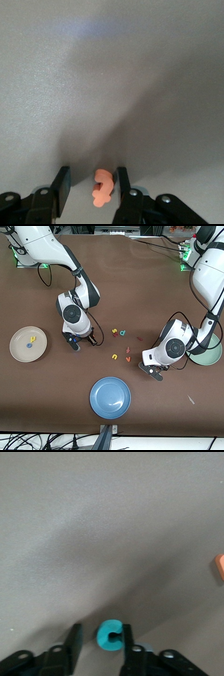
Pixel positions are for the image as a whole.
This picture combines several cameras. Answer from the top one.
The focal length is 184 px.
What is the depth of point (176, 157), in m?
0.152
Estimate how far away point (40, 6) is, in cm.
13.1
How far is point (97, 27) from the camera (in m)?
0.133
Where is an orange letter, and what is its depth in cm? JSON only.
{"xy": [102, 188], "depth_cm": 15.0}
